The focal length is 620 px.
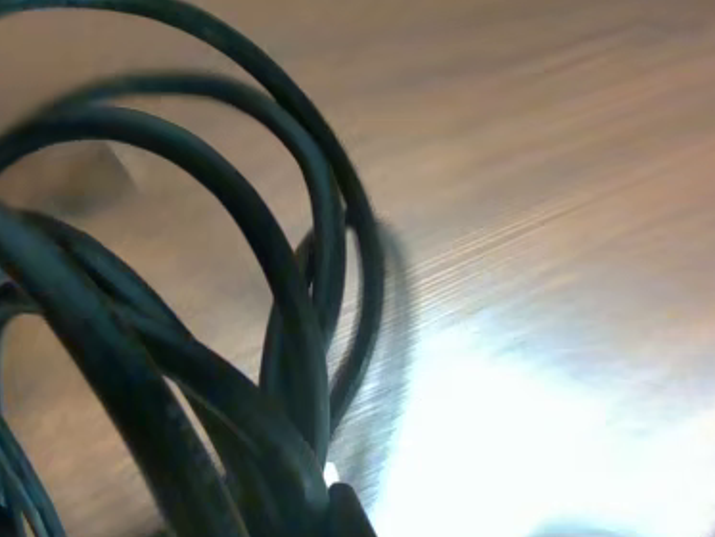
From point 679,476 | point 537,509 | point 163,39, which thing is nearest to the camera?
point 163,39

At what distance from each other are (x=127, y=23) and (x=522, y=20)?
182 mm

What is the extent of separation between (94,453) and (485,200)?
19.3 cm

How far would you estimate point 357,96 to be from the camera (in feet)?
0.836

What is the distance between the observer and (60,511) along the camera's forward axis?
0.192 metres

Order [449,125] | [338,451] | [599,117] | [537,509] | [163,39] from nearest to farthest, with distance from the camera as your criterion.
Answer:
1. [163,39]
2. [338,451]
3. [449,125]
4. [537,509]
5. [599,117]

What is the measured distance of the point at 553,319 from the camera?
30.6 centimetres

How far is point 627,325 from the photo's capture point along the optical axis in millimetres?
333

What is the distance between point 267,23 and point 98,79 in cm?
6.8

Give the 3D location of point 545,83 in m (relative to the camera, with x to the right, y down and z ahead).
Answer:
(0.088, -0.087, 0.307)

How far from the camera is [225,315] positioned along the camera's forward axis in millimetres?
224

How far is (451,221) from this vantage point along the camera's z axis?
27.7 cm

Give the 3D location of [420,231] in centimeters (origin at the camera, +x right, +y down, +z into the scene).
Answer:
(2.6, -1.6, 26.9)

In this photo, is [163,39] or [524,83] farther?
[524,83]

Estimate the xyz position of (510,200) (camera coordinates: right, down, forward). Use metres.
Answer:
(0.069, -0.031, 0.294)

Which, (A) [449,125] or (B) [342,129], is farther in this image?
(A) [449,125]

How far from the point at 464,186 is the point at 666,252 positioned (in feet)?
0.455

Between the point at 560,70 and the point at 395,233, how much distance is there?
12.5cm

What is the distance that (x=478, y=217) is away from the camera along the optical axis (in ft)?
0.935

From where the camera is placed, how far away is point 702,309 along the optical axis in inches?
14.36

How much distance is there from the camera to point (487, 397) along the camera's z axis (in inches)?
11.22

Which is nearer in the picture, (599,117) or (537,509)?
(537,509)

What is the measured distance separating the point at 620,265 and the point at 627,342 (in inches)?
1.57
